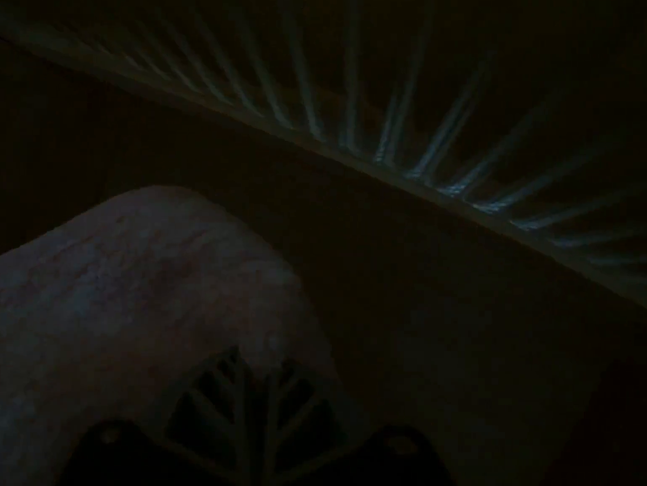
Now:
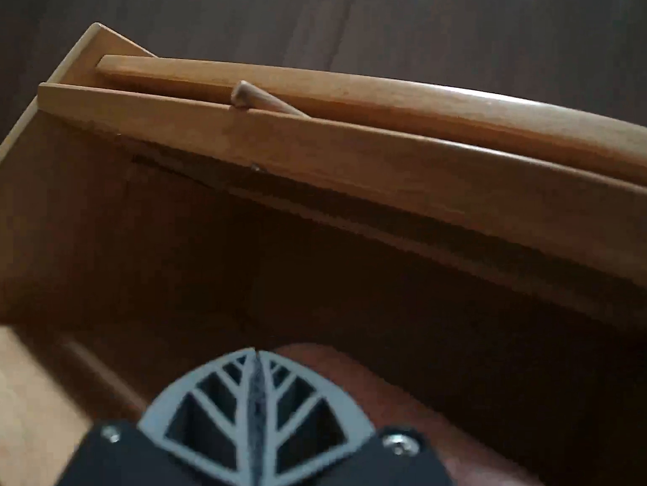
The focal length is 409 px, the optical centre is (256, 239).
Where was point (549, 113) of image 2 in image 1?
moved
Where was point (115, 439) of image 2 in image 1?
on the gripper
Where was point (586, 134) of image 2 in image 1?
moved
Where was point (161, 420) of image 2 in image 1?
on the gripper
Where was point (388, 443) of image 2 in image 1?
on the gripper
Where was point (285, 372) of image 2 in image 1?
on the gripper
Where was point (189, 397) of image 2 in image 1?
on the gripper
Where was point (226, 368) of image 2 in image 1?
on the gripper
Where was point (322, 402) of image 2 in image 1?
on the gripper
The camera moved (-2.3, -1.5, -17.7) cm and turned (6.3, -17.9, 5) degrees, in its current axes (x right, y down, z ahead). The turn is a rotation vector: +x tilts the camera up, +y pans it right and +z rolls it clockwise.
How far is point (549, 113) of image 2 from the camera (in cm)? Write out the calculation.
Match in image 1: it moved, so can't triangulate
Depth by eye: about 13.0 cm
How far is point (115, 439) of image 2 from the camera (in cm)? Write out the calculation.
Match in image 1: it moves with the camera, so can't triangulate
Depth by eye: about 7.7 cm
